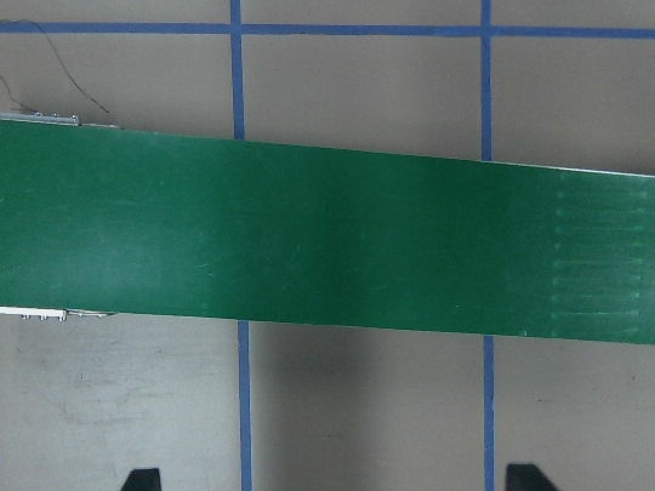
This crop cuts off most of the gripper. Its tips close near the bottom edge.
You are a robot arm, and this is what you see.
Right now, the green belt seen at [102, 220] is 35.5 centimetres from the gripper tips.
